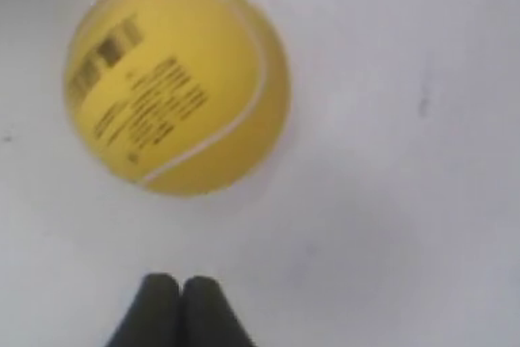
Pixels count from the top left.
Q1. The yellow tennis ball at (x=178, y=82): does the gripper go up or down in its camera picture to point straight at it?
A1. up

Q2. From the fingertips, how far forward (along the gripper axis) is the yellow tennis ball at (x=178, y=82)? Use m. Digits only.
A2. 0.048

